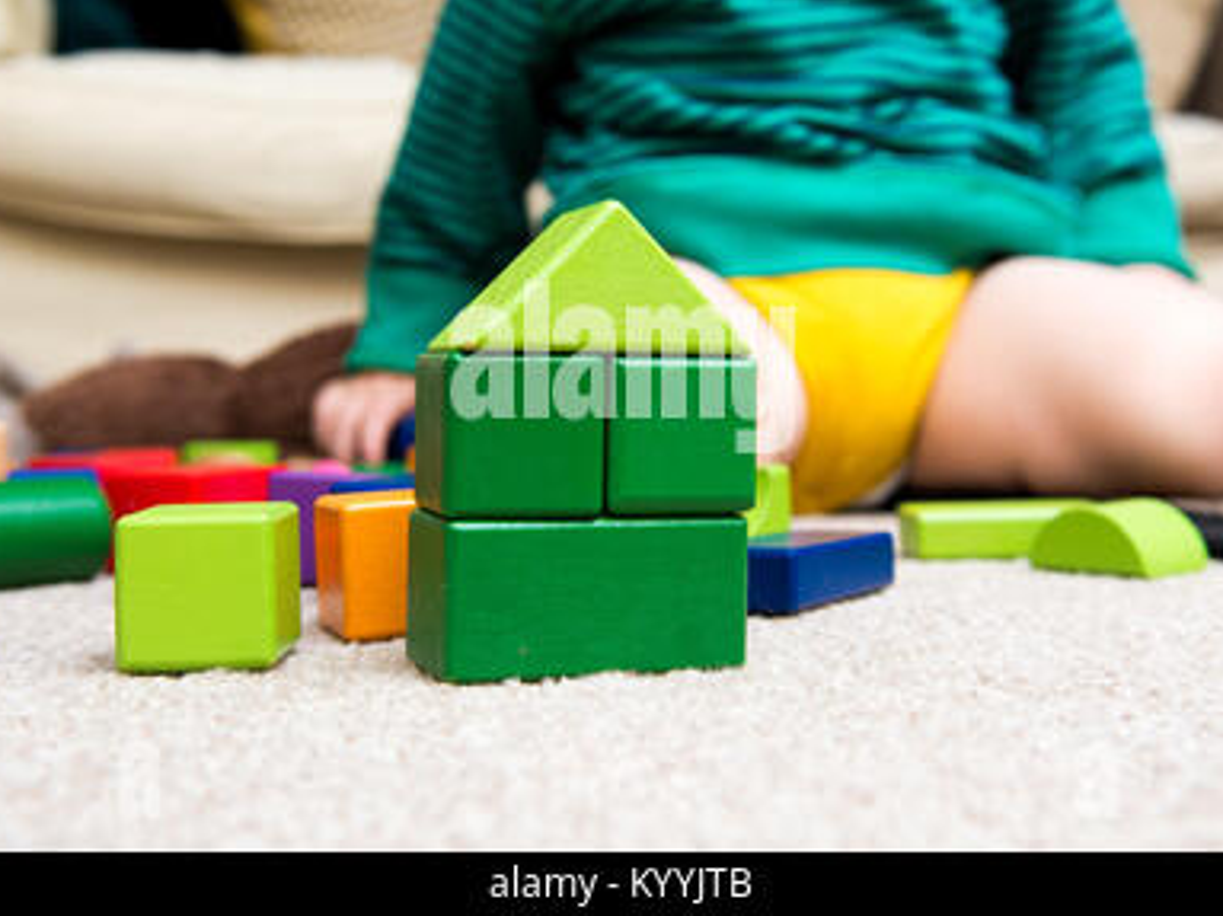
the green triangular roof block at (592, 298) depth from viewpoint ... 0.367 meters
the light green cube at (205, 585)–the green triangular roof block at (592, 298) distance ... 0.092 meters
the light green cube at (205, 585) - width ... 0.032 meters
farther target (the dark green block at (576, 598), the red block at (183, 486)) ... the red block
